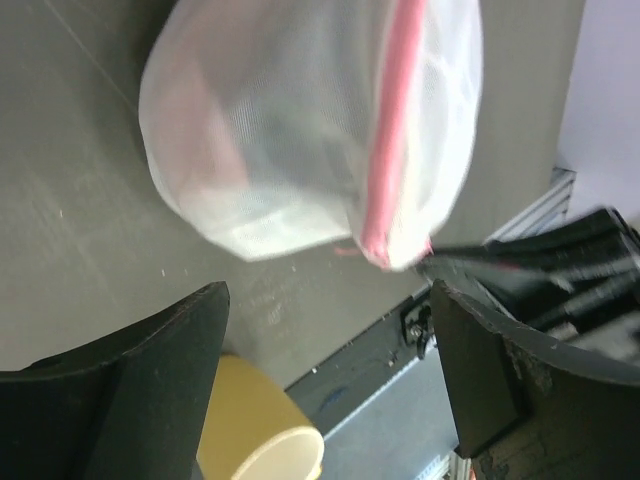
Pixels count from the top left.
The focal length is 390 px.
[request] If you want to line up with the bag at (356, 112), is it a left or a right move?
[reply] right
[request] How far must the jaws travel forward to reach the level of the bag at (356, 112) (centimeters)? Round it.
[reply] 5
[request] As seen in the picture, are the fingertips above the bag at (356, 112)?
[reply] no
